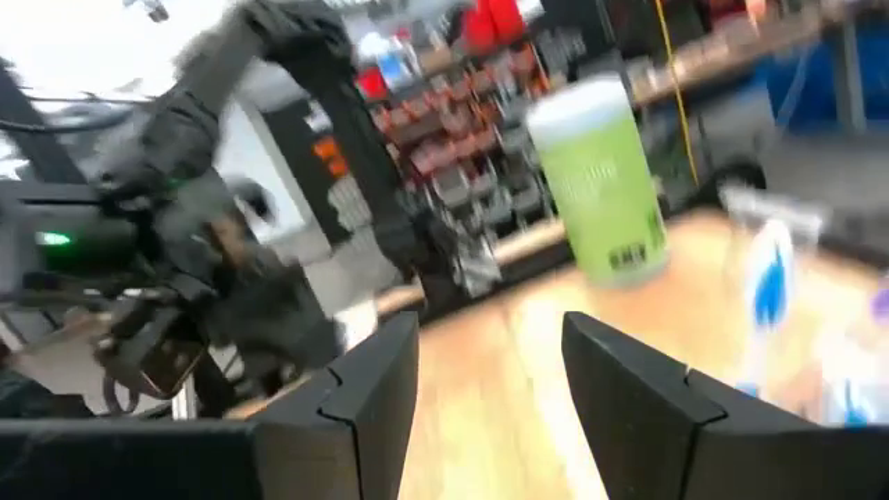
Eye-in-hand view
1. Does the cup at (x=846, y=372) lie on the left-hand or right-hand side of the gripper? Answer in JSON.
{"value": "right"}
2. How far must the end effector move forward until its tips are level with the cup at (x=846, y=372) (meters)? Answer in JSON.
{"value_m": 0.158}
